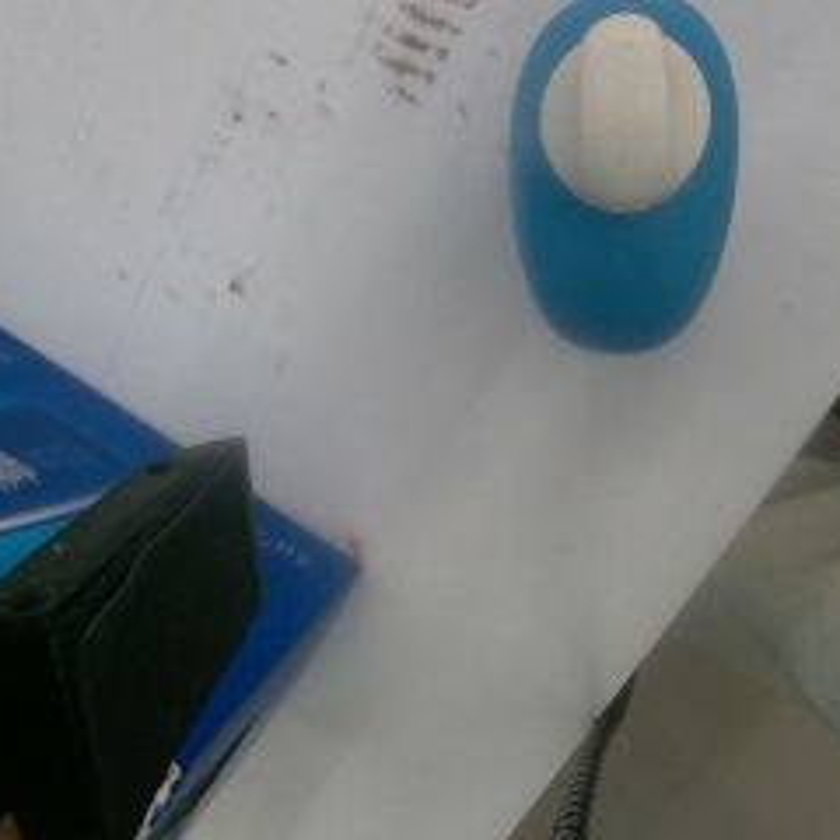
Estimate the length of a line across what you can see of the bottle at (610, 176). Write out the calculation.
True span: about 4.8 cm
Edges: (512, 176), (733, 176)
Apparent span = 733 - 512 = 221 px
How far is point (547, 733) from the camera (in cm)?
37.6
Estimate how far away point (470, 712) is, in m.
0.38
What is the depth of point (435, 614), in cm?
37.2
